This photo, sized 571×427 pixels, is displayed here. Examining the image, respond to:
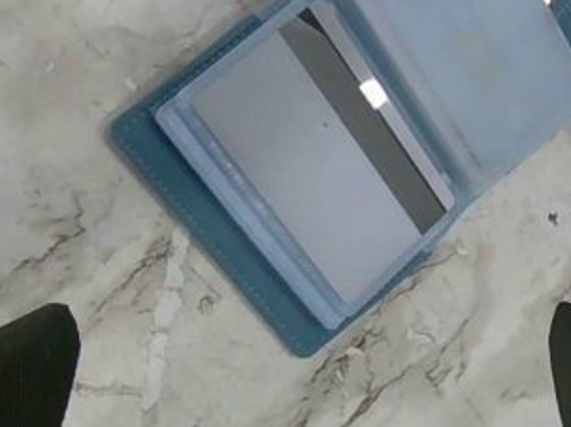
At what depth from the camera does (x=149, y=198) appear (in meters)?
0.260

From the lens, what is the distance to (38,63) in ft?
0.798

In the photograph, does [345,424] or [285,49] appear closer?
[285,49]

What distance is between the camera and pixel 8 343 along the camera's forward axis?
0.124m

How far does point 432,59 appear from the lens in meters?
0.268

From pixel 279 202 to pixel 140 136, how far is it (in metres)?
0.047

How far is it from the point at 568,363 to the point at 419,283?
6.28 inches

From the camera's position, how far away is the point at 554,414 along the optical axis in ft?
1.074

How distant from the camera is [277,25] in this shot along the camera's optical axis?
251 millimetres

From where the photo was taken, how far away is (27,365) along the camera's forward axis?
0.419ft

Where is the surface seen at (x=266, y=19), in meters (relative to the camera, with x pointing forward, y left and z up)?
(0.252, 0.005, 0.059)

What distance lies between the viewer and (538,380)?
322mm

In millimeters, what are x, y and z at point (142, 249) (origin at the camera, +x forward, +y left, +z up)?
(262, 44, -11)

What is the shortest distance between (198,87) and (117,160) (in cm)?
3.5

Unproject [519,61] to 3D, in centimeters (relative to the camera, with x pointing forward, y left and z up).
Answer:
(27.7, -8.1, 5.3)

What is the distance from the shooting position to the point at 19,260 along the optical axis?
25.0 centimetres

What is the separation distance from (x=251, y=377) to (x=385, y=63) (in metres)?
0.115

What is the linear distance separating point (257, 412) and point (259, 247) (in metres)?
0.062

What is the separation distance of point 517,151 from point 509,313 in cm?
6.7
